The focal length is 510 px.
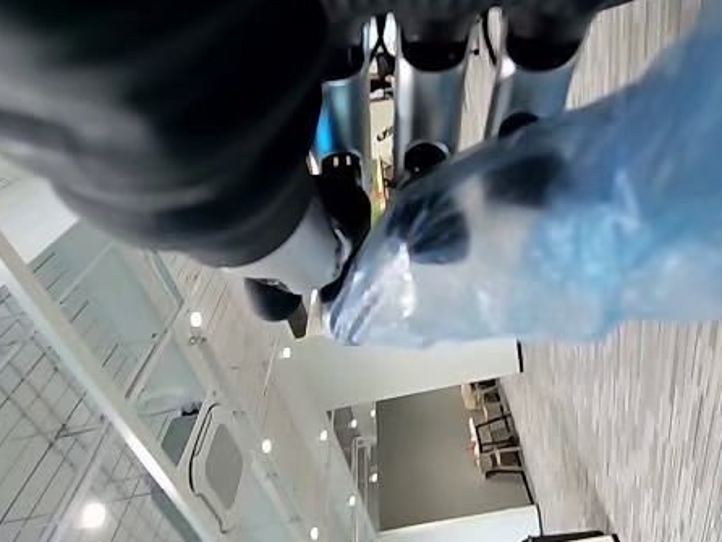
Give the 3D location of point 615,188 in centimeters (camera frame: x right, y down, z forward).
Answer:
(3.8, -1.2, 8.0)

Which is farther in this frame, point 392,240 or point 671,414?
point 671,414

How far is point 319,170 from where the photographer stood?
12.4 cm

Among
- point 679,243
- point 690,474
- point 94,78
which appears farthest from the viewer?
point 690,474

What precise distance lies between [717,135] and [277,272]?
0.229 ft

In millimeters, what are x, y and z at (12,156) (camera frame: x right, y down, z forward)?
(-43, -14, 60)

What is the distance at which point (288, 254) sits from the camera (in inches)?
3.58

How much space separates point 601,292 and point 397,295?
35 mm

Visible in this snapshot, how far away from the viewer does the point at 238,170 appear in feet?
0.204

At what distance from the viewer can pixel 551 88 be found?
10.7 cm

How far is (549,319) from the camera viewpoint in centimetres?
9.7

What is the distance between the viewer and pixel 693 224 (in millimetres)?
81

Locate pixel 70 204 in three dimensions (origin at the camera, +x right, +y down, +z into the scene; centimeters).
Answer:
(-4.0, -0.9, 6.8)

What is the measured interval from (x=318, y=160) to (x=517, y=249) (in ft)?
0.179

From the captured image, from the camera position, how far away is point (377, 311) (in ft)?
0.348

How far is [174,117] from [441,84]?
7.8cm

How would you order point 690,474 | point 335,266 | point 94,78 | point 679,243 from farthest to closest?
1. point 690,474
2. point 335,266
3. point 679,243
4. point 94,78

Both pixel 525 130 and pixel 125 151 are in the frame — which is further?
pixel 525 130

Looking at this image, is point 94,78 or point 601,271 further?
point 601,271

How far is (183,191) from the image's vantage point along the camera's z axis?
0.200ft

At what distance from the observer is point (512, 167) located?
87 mm
